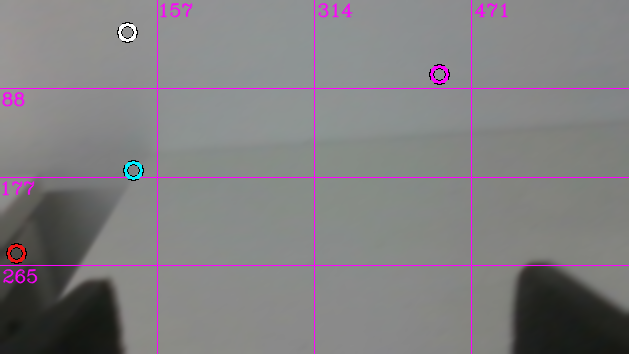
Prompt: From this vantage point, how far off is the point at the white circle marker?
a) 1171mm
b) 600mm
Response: b)

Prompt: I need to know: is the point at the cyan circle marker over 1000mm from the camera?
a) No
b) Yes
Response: a)

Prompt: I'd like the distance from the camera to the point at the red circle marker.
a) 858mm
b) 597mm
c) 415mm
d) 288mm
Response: b)

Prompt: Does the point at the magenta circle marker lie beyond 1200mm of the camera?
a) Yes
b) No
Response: b)

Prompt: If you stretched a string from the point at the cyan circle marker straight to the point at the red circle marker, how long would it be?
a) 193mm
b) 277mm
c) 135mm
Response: c)

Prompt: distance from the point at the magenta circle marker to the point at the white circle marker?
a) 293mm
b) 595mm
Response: a)

